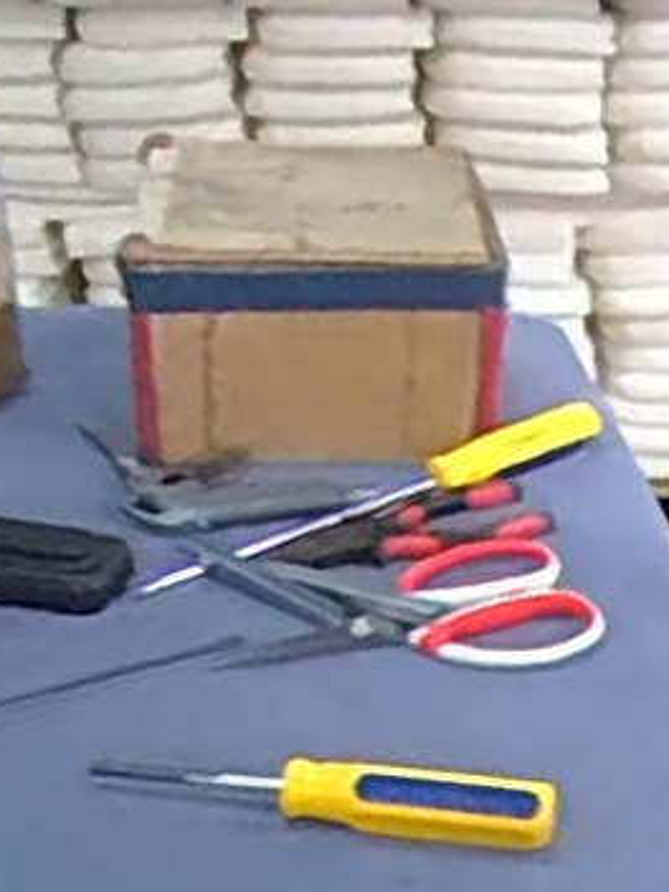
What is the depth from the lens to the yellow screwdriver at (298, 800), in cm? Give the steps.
Edge pixels: (90, 773), (559, 818)
Actual size across the view ≈ 19.6 cm
Apparent size = sqrt((559 - 90)^2 + (818 - 773)^2) = 471 px
Focal length ≈ 1620 px
Distance from the camera = focal length * actual size / apparent size = 1620 * 19.6 / 471 = 67.4 cm
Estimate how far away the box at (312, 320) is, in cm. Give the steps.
Edge pixels: (125, 300), (506, 300)
Actual size across the view ≈ 22.9 cm
Apparent size = 506 - 125 = 381 px
Distance from the camera = focal length * actual size / apparent size = 1620 * 22.9 / 381 = 97.4 cm
